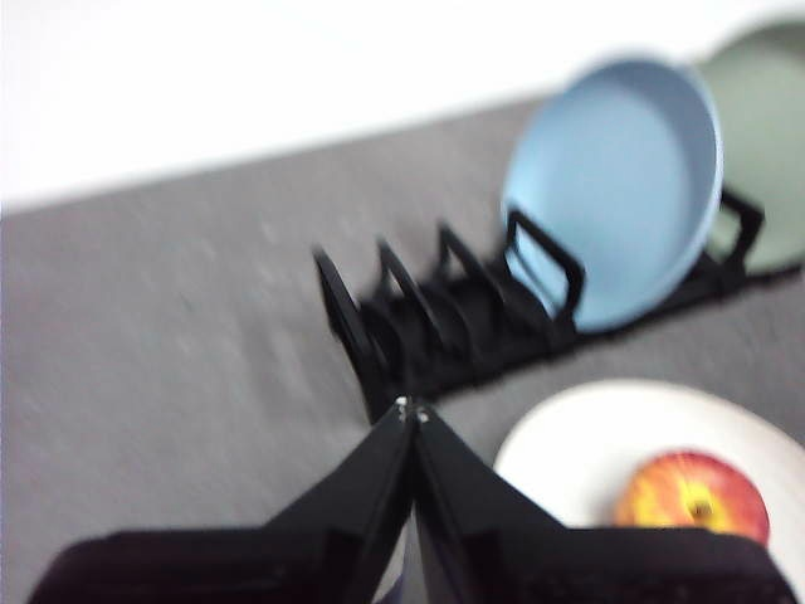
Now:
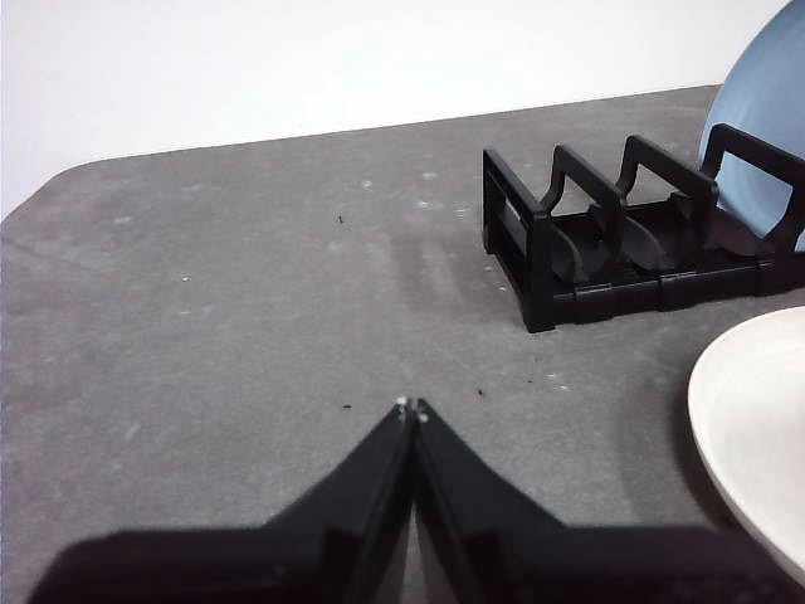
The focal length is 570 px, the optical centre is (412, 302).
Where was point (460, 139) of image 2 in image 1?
[300, 183]
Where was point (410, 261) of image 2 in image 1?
[260, 354]
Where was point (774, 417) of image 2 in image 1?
[557, 496]
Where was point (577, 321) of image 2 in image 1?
hidden
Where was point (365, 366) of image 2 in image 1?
[226, 493]
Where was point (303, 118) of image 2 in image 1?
[131, 166]
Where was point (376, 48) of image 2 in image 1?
[200, 92]
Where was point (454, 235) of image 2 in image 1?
[301, 316]
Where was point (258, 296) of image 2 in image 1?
[111, 418]
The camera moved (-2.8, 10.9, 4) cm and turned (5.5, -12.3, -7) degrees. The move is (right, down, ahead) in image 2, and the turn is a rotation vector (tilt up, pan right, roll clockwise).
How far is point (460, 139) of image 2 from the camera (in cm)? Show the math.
Match in image 1: (300, 183)
Lens distortion: small
With the camera's turn undone = (300, 183) rotated by (-5.5, 12.3, 7) degrees = (436, 236)
Parallax in y = 236 - 139 = 97 px
Pixels from centre = 236 - 302 = -66 px
Depth = (focal length * move down - pixels from centre * move ahead) / parallax = (570 * 10.9 - (-66) * 4) / 97 = (6213 - (-264)) / 97 = 6477 / 97 = 66.8 cm
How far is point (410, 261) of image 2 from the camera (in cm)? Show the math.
Match in image 1: (260, 354)
Lens distortion: small
With the camera's turn undone = (260, 354) rotated by (-5.5, 12.3, 7) degrees = (376, 396)
Parallax in y = 396 - 261 = 135 px
Pixels from centre = 396 - 302 = 94 px
Depth = (focal length * move down - pixels from centre * move ahead) / parallax = (570 * 10.9 - 94 * 4) / 135 = (6213 - 376) / 135 = 5837 / 135 = 43.2 cm
